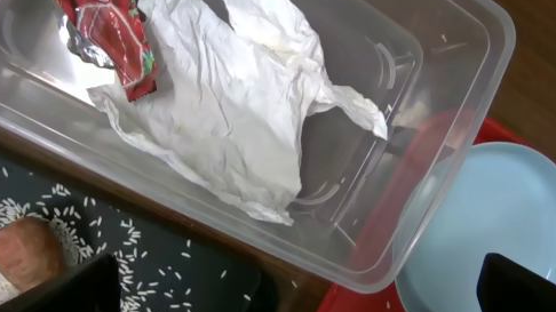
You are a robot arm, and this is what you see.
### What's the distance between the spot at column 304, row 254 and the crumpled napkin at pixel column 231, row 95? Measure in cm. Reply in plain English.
In the real scene, the spot at column 304, row 254 and the crumpled napkin at pixel column 231, row 95 are separated by 12.8 cm, point to point.

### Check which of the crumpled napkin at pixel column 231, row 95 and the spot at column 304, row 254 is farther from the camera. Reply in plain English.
Of the two, the crumpled napkin at pixel column 231, row 95 and the spot at column 304, row 254, the farther is the crumpled napkin at pixel column 231, row 95.

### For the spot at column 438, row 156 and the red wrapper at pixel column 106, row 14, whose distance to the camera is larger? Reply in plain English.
Of the spot at column 438, row 156 and the red wrapper at pixel column 106, row 14, the one sitting further away is the red wrapper at pixel column 106, row 14.

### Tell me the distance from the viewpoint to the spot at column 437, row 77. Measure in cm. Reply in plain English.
Seen from the camera, the spot at column 437, row 77 lies at a depth of 26.6 cm.

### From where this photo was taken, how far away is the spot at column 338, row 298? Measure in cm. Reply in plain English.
The picture puts the spot at column 338, row 298 at a depth of 31.6 cm.

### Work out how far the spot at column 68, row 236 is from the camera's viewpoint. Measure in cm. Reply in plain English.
Measured from the camera, the spot at column 68, row 236 is 28.5 cm away.

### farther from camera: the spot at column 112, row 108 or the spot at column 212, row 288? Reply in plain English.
Of the spot at column 112, row 108 and the spot at column 212, row 288, the one with the larger depth is the spot at column 212, row 288.

